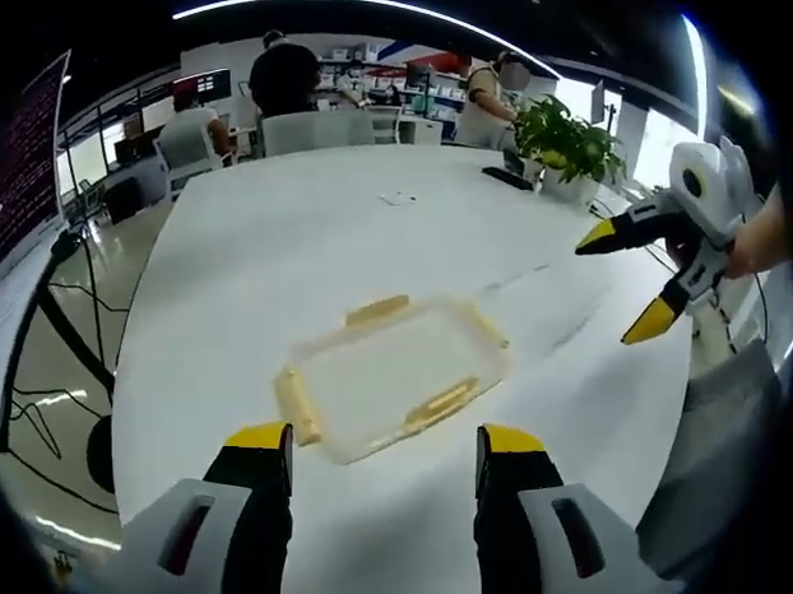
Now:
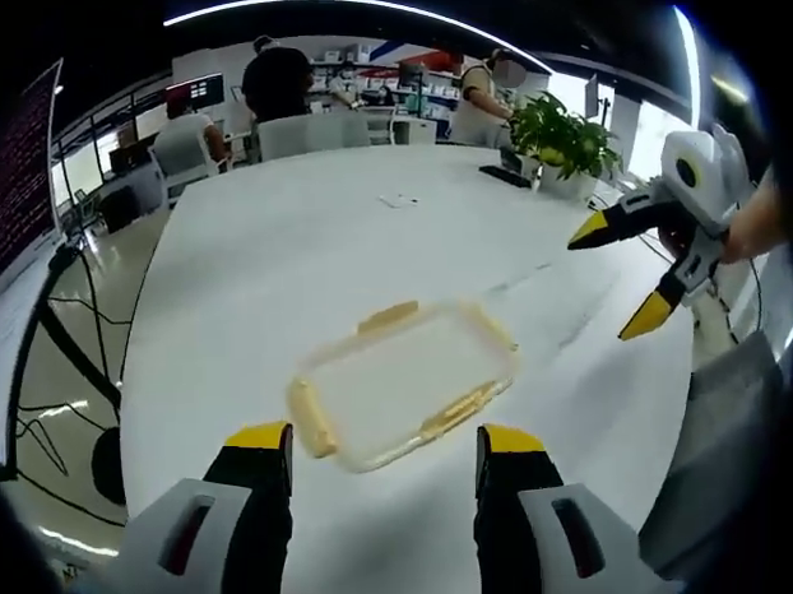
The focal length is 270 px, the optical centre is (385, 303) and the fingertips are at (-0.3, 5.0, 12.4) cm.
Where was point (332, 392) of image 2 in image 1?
[320, 382]
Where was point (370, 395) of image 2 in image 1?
[357, 386]
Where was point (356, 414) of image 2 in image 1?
[342, 405]
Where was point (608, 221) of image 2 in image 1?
[616, 229]
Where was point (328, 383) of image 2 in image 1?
[315, 372]
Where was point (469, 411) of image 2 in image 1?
[454, 405]
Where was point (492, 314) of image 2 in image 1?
[485, 312]
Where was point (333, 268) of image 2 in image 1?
[328, 262]
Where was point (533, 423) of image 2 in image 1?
[532, 423]
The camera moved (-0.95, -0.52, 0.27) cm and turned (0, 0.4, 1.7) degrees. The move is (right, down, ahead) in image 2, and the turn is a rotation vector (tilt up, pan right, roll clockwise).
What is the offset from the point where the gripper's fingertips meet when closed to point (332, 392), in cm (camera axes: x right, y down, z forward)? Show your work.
Match in image 1: (320, 382)
Lens distortion: small
Without the rotation = (320, 382) rotated by (0, -0.4, -1.7) degrees = (320, 384)
Parallax in x = 320 − 332 = -12 px
Pixels from centre = 320 − 385 = -65 px
Depth = (focal length × move right − pixels from centre × move ahead) ÷ parallax = (270 × (-0.95) − (-65) × 0.27) ÷ (-12) = (-256.5 − (-17.55)) ÷ (-12) = -238.95 ÷ (-12) = 19.9 cm
Right of the camera ≈ -4.1 cm
Down from the camera ≈ 6.9 cm
Offset = (right, down, depth) − fingertips = (-4.1, 6.9, 19.9) − (-0.3, 5.0, 12.4) = (-3.8, 1.9, 7.5) cm
Between the fingers? no
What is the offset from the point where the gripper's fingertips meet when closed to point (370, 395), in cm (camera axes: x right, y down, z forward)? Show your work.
Match in image 1: (357, 386)
Lens distortion: small
Without the rotation = (357, 386) rotated by (0, -0.4, -1.7) degrees = (358, 387)
Parallax in x = 358 − 370 = -12 px
Pixels from centre = 358 − 385 = -27 px
Depth = (focal length × move right − pixels from centre × move ahead) ÷ parallax = (270 × (-0.95) − (-27) × 0.27) ÷ (-12) = (-256.5 − (-7.29)) ÷ (-12) = -249.21 ÷ (-12) = 20.8 cm
Right of the camera ≈ -1.2 cm
Down from the camera ≈ 7.4 cm
Offset = (right, down, depth) − fingertips = (-1.2, 7.4, 20.8) − (-0.3, 5.0, 12.4) = (-0.9, 2.4, 8.4) cm
Between the fingers? no
